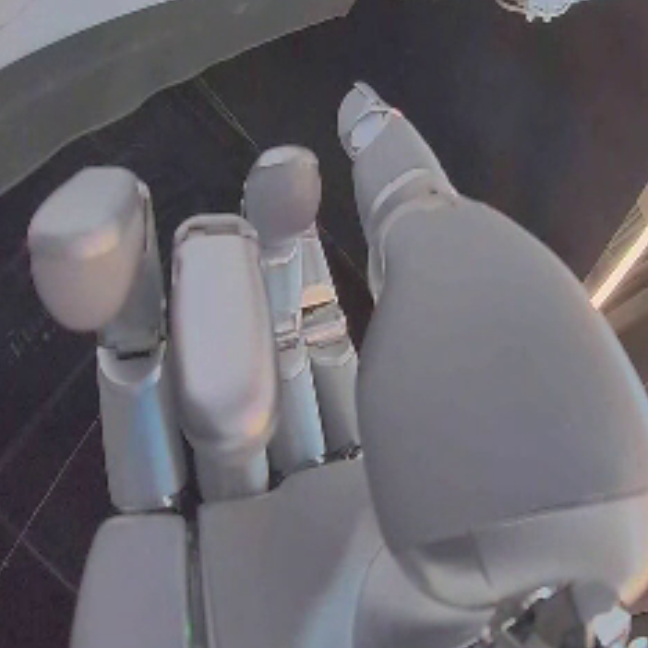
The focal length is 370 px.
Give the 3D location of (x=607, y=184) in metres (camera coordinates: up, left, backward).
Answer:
(0.306, -0.836, -0.854)

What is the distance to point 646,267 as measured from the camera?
2.095 meters

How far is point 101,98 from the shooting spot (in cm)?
24.7

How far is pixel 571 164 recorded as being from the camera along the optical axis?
0.833m

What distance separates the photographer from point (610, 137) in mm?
780

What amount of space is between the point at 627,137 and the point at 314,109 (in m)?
0.904

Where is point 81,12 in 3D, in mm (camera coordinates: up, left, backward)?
(136, 152, -166)

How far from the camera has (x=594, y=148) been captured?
2.632 feet

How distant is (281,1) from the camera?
0.391m

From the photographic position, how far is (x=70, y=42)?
17.8 cm

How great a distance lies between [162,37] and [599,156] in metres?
1.088

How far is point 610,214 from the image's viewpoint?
2.965ft

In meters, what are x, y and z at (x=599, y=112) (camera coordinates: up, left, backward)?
(0.441, -0.742, -0.750)

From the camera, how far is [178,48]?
0.290m
